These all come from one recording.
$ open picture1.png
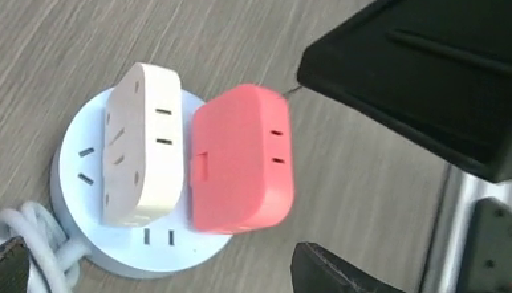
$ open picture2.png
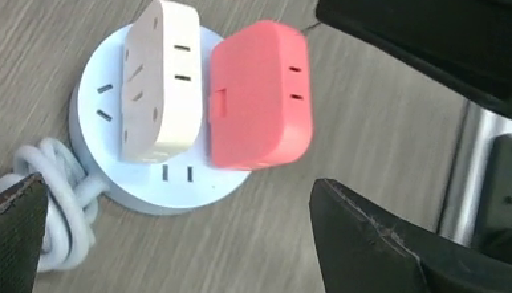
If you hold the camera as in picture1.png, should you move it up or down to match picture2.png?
down

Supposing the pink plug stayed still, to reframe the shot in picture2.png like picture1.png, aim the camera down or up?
up

